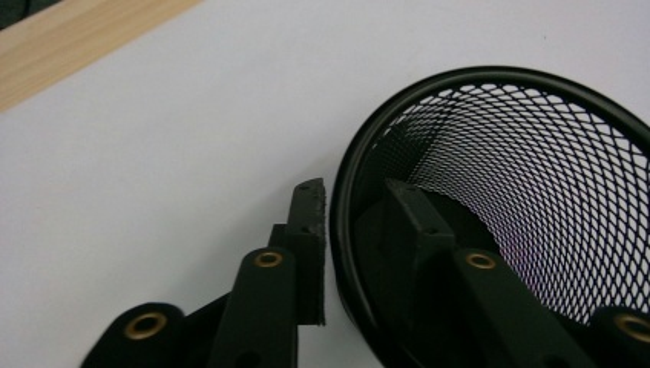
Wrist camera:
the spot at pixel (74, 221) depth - 7 in
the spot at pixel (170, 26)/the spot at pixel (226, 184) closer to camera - the spot at pixel (226, 184)
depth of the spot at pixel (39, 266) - 7 in
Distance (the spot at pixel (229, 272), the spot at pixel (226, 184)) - 2 in
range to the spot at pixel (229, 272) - 7 in
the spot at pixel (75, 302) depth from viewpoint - 7 in
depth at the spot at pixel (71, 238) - 7 in
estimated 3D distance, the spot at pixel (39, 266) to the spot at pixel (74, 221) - 1 in
